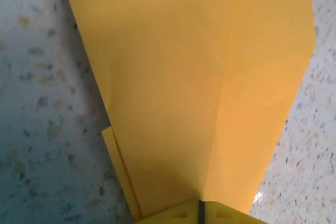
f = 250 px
Query: How far should the fingers shift up or down, in the wrist frame, to be in line with the paper at (198, 79)?
Result: up: 1.9 inches
Query: How much does the wrist need to advance for the fingertips to be even with the paper at (198, 79)?
Result: approx. 0.4 inches
